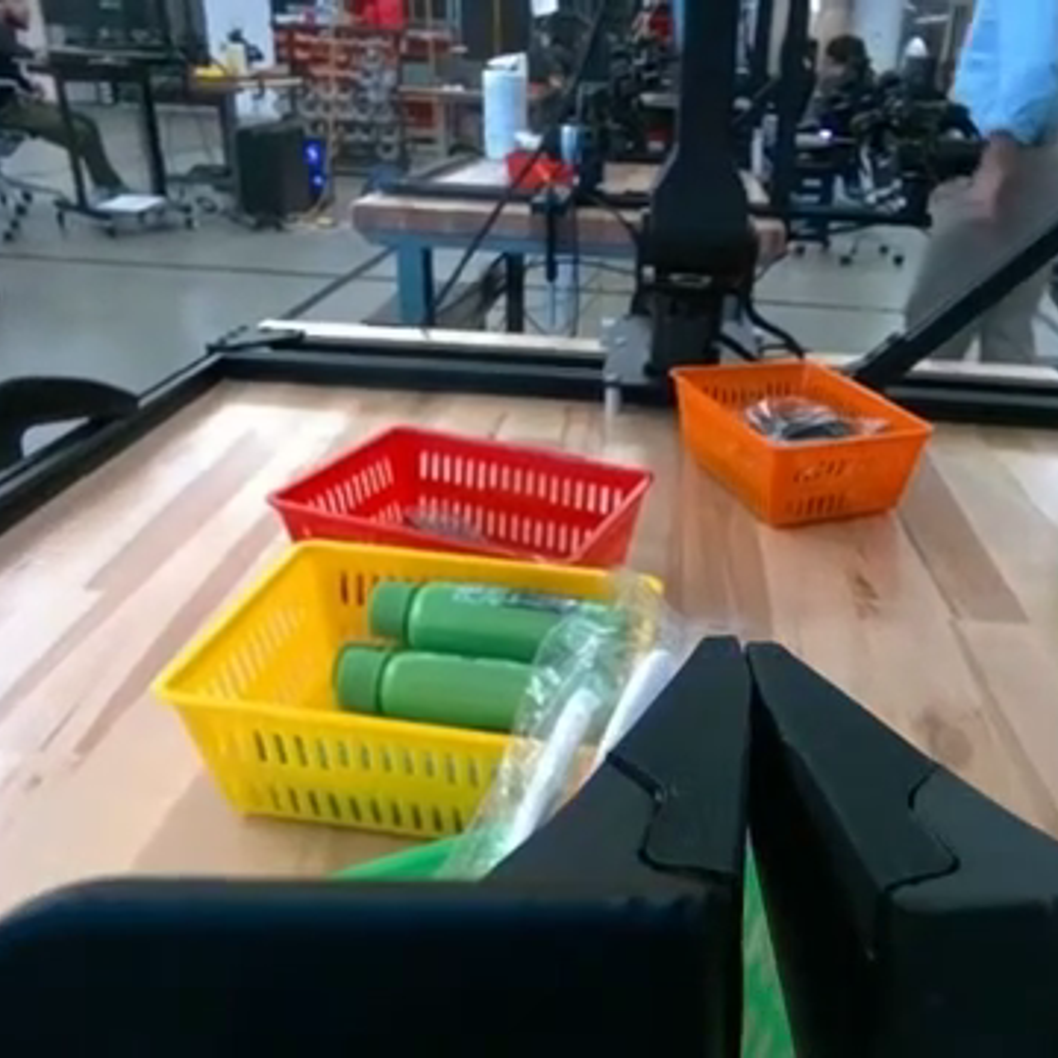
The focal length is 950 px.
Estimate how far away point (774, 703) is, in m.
0.086
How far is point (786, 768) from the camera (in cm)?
8.0
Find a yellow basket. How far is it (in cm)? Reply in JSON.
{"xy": [307, 762], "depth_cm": 36.2}
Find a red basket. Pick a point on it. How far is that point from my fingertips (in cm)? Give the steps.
Where the fingertips would meet: pixel (743, 704), depth ≈ 11.0 cm
Red basket: pixel (521, 501), depth ≈ 58.7 cm
Forward = object depth - fingertip depth = 58.7 - 11.0 = 47.7 cm
Right of the fingertips ≈ -9.2 cm
Down from the fingertips ≈ -4.2 cm
Distance = √(forward² + right² + down²) = √(47.7² + (-9.2)² + (-4.2)²) = 48.8 cm
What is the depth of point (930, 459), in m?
0.797
